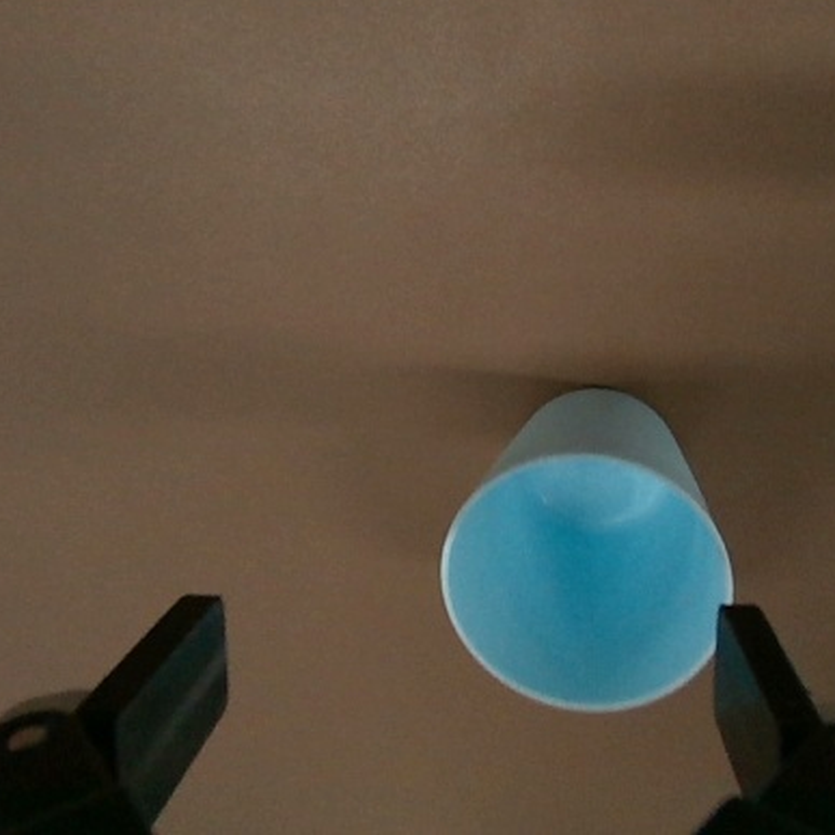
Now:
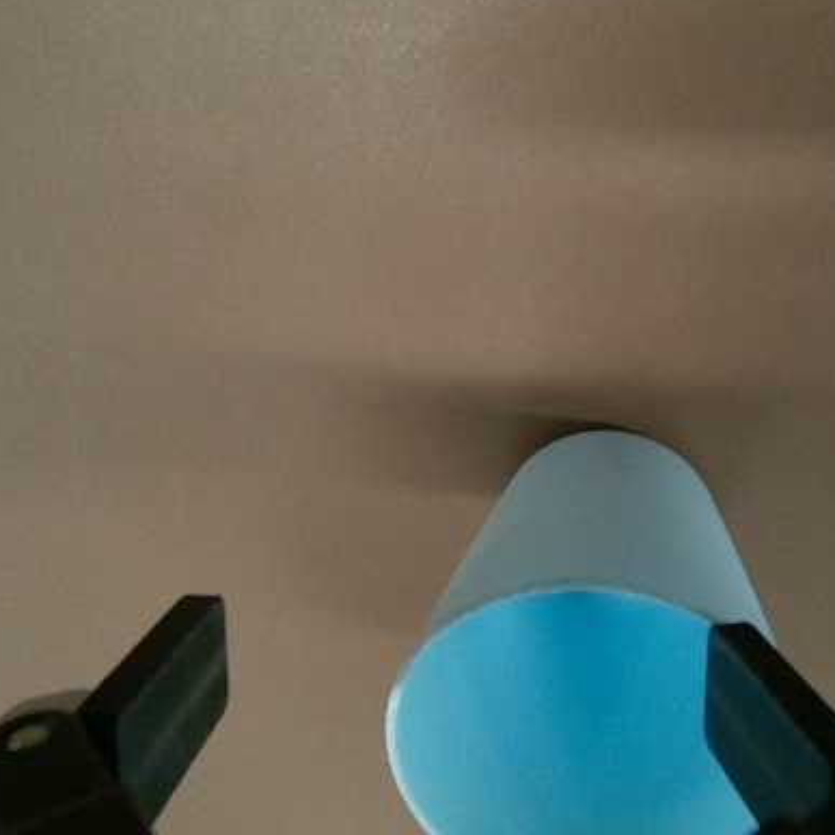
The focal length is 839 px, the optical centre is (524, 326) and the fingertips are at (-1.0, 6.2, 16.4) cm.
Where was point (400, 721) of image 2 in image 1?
[450, 574]
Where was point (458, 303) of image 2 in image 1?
[476, 297]
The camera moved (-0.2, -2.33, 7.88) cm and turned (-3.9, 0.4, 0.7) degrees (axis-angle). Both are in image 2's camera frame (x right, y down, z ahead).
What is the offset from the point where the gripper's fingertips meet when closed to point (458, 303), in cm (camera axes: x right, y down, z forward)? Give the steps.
In image 1: (476, 297)
Lens distortion: small
Corrected for the turn = (476, 297) rotated by (3.9, -0.4, -0.7) degrees = (469, 240)
Parallax in y = 240 − 303 = -63 px
Pixels from centre = 240 − 326 = -86 px
Depth = (focal length × move down − pixels from centre × move ahead) / parallax = (839 × (-2.33) − (-86) × 7.88) / (-63) = (-1954.87 − (-677.68)) / (-63) = -1277.19 / (-63) = 20.3 cm
Right of the camera = (x − centre x) × depth / focal length = (458 − 524) × 20.3 / 839 = -1.6 cm
Down from the camera = (y − centre y) × depth / focal length = (303 − 326) × 20.3 / 839 = -0.6 cm
From the fingertips = (right, down, depth) − fingertips = (-1.6, -0.6, 20.3) − (-1.0, 6.2, 16.4) = (-0.6, -6.8, 3.9) cm
If I closed now, would that point be between the fingertips? no
